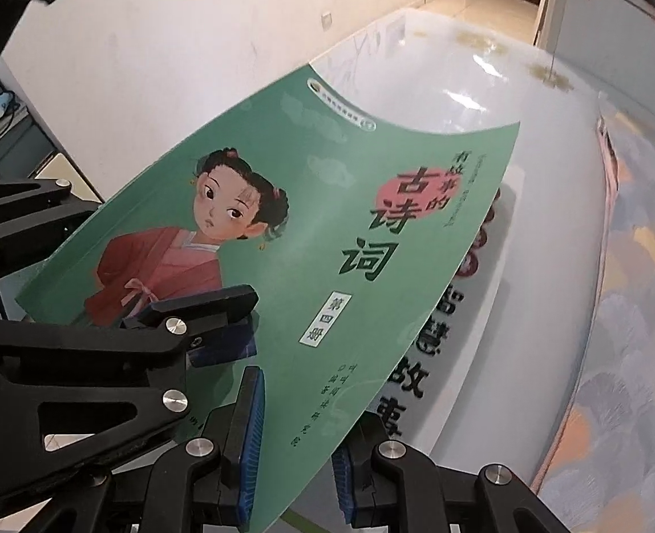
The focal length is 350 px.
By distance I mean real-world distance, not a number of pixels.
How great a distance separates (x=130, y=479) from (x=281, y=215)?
5.19 inches

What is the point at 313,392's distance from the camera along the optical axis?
108 millimetres

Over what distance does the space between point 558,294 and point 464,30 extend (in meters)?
0.471

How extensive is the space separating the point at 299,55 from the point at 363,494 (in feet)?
5.857

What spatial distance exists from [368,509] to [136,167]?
1271 mm

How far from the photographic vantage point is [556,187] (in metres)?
0.258

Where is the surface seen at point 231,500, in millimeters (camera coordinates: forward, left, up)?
(60, 19, -49)

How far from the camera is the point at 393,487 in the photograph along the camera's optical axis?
6.7 centimetres

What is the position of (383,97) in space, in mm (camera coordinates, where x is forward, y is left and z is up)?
(336, -61, 175)

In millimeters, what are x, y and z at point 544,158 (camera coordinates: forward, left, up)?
(278, -208, 103)

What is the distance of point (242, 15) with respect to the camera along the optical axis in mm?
1100

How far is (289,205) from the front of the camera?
0.171 m

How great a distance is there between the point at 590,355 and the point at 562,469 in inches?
3.07

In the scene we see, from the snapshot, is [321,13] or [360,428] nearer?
[360,428]

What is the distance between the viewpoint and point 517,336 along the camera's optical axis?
195 millimetres

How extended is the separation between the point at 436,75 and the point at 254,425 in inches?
16.29

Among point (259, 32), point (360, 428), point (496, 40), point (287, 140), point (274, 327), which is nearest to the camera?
point (360, 428)

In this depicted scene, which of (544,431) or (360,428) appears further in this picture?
(544,431)

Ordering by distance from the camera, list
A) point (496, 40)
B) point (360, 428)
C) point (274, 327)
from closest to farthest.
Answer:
1. point (360, 428)
2. point (274, 327)
3. point (496, 40)

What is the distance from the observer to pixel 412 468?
68mm

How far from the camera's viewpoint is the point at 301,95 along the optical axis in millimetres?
186

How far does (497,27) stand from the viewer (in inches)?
83.13
